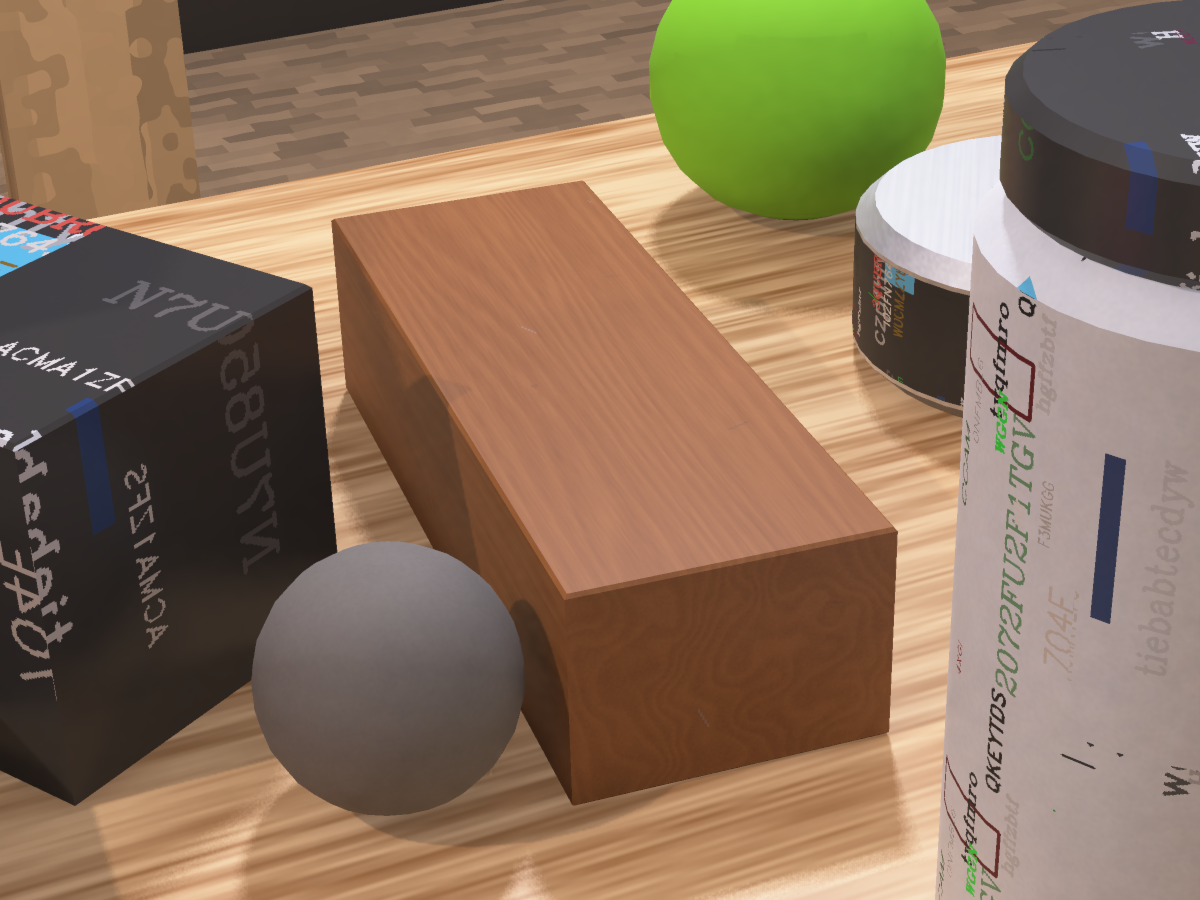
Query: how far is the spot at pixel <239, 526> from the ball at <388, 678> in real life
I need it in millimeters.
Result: approximately 57 mm
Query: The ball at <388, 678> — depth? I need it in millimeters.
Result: approximately 341 mm
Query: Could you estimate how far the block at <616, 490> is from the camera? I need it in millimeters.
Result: approximately 375 mm
